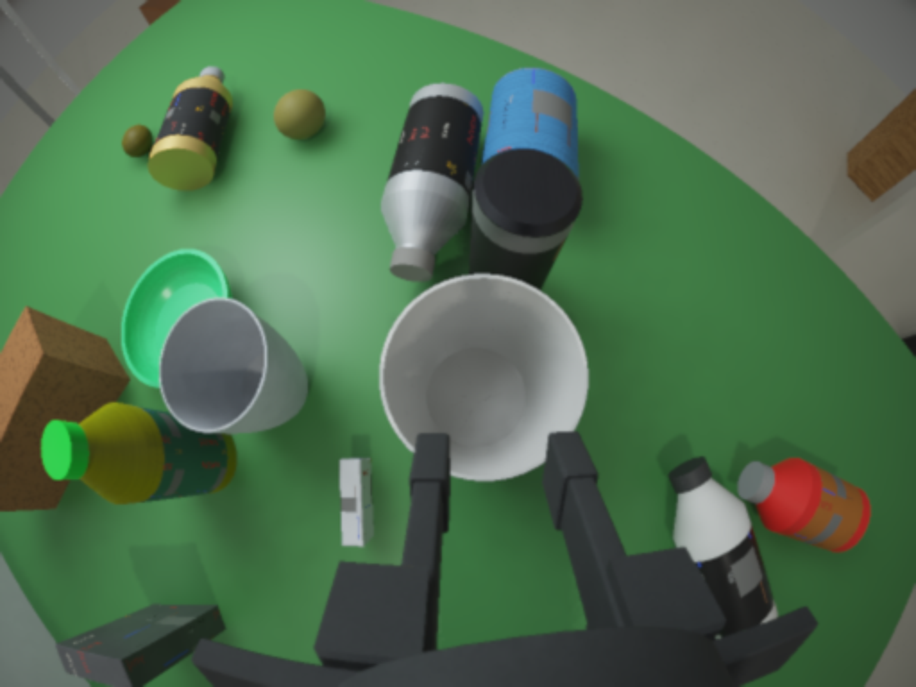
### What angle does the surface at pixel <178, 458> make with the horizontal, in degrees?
90°

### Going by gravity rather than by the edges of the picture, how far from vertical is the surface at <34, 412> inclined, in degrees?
0°

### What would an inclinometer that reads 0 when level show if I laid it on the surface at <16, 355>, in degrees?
0°

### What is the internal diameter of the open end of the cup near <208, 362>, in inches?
3 in

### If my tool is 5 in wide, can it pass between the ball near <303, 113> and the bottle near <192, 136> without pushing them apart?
No

